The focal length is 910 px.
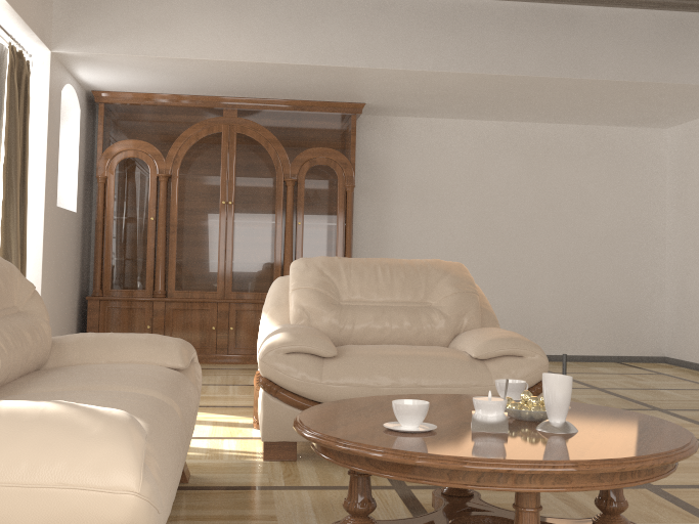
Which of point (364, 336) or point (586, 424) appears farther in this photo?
point (364, 336)

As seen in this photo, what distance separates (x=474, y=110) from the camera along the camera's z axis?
816cm

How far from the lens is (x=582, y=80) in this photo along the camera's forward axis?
6.80 m

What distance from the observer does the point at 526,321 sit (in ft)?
28.6

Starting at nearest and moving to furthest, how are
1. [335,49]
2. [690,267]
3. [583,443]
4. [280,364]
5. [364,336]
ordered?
[583,443] < [280,364] < [364,336] < [335,49] < [690,267]

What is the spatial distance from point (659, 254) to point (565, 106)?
1.99m

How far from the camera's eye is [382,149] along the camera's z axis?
8.58m

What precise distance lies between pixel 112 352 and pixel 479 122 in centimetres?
601

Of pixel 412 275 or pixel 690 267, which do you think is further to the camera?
pixel 690 267

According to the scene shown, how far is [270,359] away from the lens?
3.92 m

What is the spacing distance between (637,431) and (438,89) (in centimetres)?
504

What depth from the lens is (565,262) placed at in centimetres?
879

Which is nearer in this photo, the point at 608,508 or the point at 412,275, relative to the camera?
the point at 608,508

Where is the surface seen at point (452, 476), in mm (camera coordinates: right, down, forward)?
(251, 520, 2229)

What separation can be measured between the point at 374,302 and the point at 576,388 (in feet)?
8.96

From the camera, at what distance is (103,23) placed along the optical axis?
6326mm

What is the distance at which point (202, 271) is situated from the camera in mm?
7823

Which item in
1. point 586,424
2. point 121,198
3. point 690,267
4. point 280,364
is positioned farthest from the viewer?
point 690,267

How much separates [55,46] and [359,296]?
10.4 ft

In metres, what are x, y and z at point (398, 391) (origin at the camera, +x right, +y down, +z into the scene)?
(0.21, 0.56, 3.97)

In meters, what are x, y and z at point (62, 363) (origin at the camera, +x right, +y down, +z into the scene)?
(-1.03, 0.37, 3.29)

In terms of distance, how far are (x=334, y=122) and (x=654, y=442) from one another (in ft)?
19.3

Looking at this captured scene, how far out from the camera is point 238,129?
786 cm
